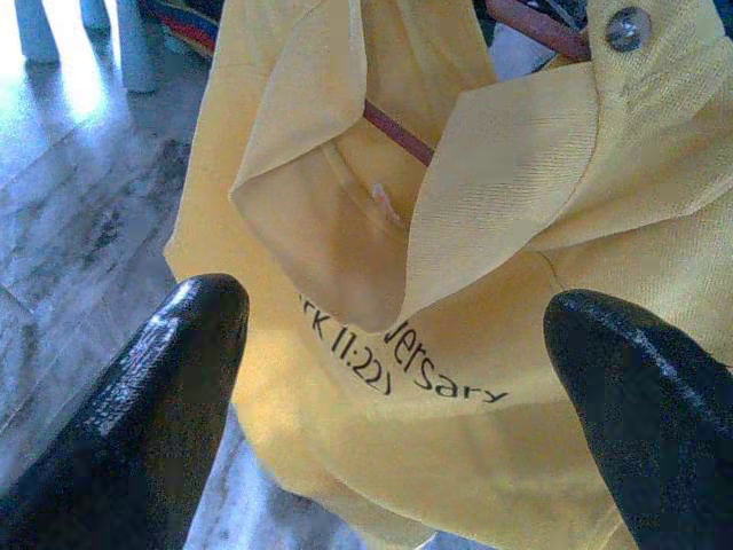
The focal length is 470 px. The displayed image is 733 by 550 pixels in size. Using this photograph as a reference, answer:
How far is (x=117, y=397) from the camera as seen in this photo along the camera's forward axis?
0.061 m

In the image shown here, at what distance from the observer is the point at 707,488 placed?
61 millimetres

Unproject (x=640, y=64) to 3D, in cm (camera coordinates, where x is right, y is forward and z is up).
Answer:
(5.9, 10.2, 4.6)

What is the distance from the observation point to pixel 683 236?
12.2 cm

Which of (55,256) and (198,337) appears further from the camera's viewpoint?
(55,256)

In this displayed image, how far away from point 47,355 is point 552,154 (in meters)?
0.837

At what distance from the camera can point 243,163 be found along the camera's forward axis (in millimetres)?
211

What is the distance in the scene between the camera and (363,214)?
0.216 m

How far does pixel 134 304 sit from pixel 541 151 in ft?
2.747

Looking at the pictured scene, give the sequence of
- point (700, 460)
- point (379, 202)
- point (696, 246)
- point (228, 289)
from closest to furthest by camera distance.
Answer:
point (700, 460) < point (228, 289) < point (696, 246) < point (379, 202)

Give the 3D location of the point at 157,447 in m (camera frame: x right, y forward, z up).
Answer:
(-0.029, 0.063, -0.024)

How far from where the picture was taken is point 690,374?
67 mm

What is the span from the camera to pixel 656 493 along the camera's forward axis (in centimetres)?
6.8

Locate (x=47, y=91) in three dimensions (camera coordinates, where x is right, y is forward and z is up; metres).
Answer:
(-0.730, 1.052, 0.413)

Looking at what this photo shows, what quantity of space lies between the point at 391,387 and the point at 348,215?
0.099 m

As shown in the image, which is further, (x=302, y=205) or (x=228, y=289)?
(x=302, y=205)

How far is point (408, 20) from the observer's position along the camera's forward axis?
0.180 metres

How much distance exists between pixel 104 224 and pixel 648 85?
977 mm

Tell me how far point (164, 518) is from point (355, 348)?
0.193 metres

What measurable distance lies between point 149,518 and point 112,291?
865mm

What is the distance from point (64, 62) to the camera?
112.2 centimetres

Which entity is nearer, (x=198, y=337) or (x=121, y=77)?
(x=198, y=337)

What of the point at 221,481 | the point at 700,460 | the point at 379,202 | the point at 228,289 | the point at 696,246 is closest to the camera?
the point at 700,460
